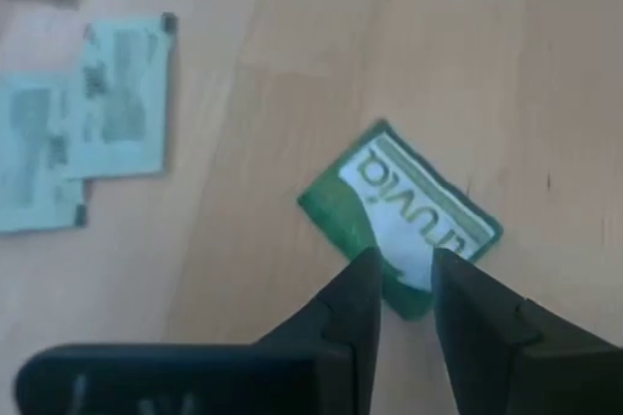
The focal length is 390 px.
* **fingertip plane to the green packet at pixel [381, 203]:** 0.8 inches.
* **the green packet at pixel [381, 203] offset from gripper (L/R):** Left: 0.2 inches.
